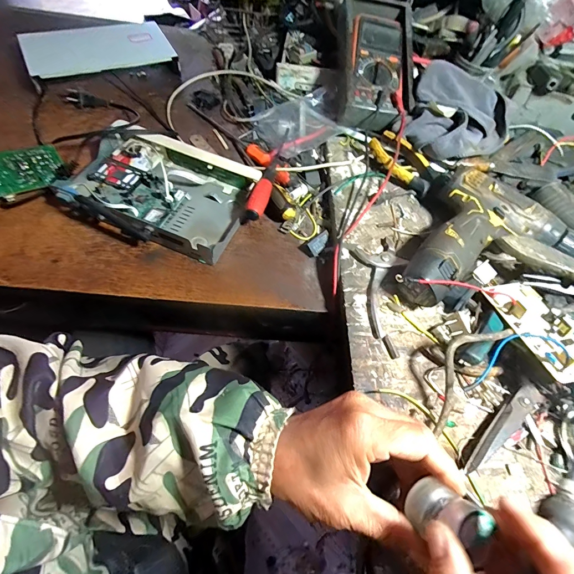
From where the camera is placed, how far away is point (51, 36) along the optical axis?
20.28 inches

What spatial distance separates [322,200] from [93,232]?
30.2cm

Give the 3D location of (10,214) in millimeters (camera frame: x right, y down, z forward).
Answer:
(-339, -89, 404)

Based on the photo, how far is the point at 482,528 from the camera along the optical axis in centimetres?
19.3

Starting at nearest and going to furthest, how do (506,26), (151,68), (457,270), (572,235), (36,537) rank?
(36,537)
(457,270)
(572,235)
(506,26)
(151,68)

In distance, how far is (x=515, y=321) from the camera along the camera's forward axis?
322mm

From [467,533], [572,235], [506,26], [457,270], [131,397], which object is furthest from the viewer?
[506,26]

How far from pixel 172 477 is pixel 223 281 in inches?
8.30

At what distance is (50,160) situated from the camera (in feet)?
1.378

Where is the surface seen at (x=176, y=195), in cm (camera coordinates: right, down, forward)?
(-14.7, -12.1, 43.9)

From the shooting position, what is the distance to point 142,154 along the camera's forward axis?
0.454 metres

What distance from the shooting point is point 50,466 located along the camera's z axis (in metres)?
0.293

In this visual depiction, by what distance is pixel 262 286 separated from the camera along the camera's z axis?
0.403 metres

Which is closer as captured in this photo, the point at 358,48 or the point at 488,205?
the point at 488,205

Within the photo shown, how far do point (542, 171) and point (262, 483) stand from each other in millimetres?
534

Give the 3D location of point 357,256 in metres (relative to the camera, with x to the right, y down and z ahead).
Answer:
(0.084, -0.037, 0.394)

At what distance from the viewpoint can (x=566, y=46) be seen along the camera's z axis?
0.556 meters

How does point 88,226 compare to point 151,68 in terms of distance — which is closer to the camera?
point 88,226

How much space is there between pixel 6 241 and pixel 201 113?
33.4 cm

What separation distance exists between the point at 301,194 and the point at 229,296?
187 mm

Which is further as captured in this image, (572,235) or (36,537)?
(572,235)

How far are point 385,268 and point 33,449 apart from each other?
376mm

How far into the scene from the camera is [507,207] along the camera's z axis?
1.245ft
